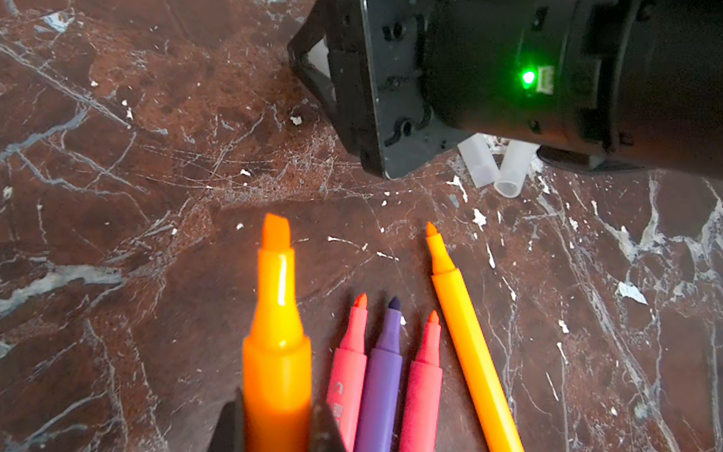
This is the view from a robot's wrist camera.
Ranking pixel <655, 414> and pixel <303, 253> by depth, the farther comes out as pixel <655, 414>.
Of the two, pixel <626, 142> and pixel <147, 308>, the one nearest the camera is pixel <626, 142>.
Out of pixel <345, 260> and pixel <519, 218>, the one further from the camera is pixel <519, 218>.
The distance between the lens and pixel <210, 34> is 20 centimetres.
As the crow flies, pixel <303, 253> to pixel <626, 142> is 13 centimetres.
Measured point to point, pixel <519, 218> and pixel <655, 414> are 15 centimetres apart.
